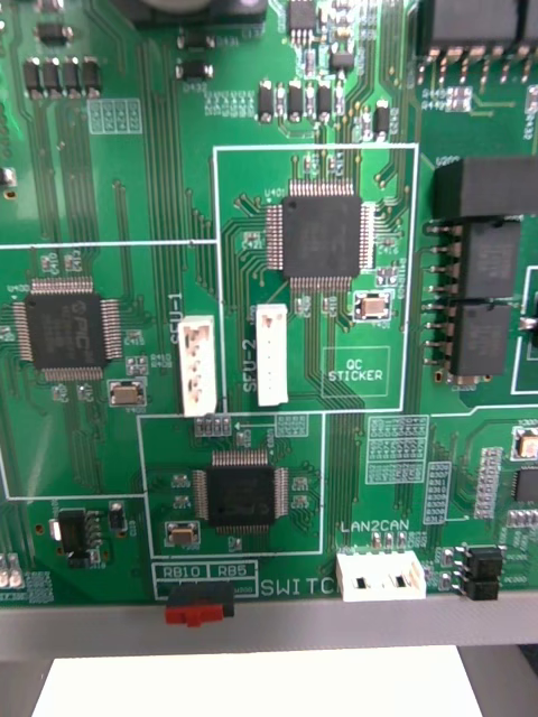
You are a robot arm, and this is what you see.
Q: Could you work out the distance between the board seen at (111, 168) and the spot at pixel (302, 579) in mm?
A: 66 millimetres
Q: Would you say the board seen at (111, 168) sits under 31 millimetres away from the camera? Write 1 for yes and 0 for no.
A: 0
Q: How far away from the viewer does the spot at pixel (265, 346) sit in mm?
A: 57 millimetres
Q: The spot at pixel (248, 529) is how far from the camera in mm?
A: 67 millimetres
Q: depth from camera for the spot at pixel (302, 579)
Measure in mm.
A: 70 millimetres
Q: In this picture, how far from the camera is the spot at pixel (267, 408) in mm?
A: 62 millimetres
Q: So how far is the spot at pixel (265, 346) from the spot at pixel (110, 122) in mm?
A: 33 millimetres
